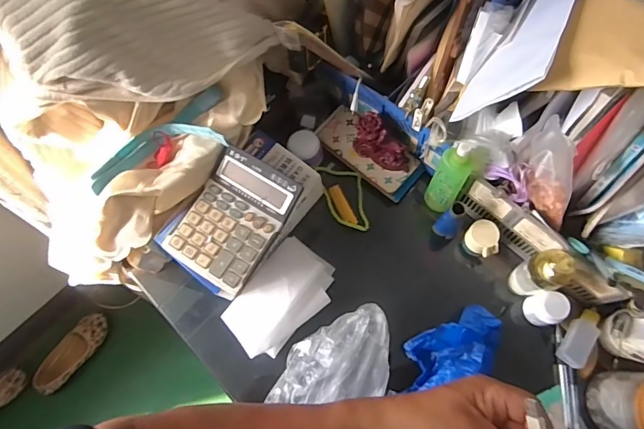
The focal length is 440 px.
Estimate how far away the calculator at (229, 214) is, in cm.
60.7
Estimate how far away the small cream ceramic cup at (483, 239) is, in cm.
65.4
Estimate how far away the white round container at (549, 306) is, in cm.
61.6
